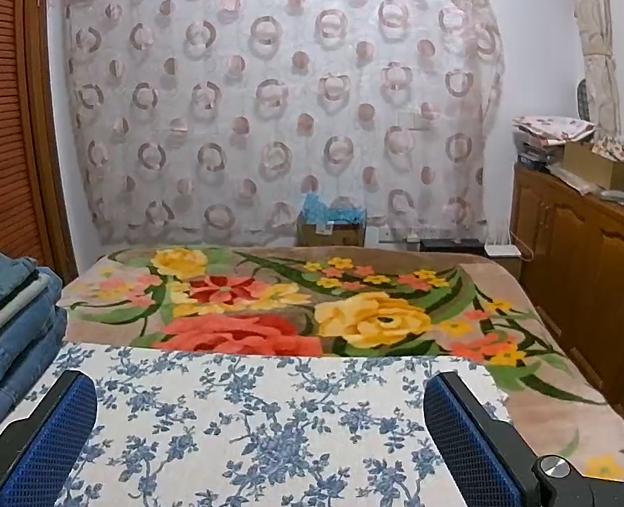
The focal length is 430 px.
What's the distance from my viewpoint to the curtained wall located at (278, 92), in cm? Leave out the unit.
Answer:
203.1
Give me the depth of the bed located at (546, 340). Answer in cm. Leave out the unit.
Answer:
94.7
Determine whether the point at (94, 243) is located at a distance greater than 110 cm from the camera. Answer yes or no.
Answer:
yes
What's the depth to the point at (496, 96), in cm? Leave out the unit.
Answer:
198.4
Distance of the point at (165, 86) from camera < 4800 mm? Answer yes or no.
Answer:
yes
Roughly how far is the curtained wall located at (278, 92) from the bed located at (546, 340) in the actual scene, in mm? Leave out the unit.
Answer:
1635
